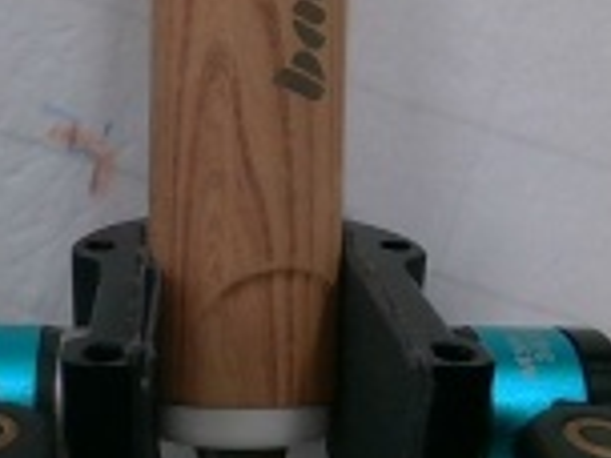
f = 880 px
- I'm wondering how far pixel column 576, row 383 is from pixel column 604, row 46. I need it in cm. Leave out the unit.
= 5.5
- Which one is more distant from the lens: pixel column 448, row 339 or pixel column 460, row 114?
= pixel column 460, row 114
- Taking depth into account, what's the distance between pixel column 448, row 339 and pixel column 456, row 98? I need it in cm. Leave out the unit.
= 4.9
